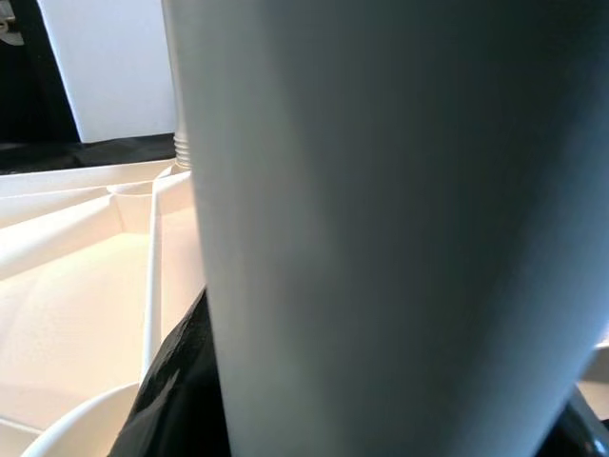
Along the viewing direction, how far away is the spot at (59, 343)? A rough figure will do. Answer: 8 inches.
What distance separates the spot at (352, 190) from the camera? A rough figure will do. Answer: 2 inches.
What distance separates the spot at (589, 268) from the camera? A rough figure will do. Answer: 2 inches.
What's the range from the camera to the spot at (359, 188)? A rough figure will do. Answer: 2 inches.
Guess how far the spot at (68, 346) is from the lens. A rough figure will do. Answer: 8 inches.
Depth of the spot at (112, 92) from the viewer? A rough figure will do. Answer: 22 inches.
